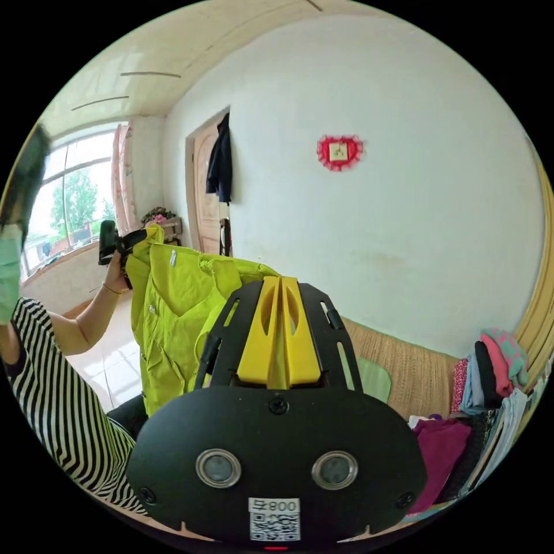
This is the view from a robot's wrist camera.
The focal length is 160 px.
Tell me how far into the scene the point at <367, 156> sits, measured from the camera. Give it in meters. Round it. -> Close to 0.69 meters.
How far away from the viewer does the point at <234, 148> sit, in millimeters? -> Looks like 1190 millimeters.
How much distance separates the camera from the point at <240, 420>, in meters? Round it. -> I'd estimate 0.04 meters.
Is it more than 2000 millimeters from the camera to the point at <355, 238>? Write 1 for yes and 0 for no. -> 0
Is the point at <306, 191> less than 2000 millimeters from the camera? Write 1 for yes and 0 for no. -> 1
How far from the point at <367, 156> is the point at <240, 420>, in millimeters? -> I'd say 1145 millimeters.
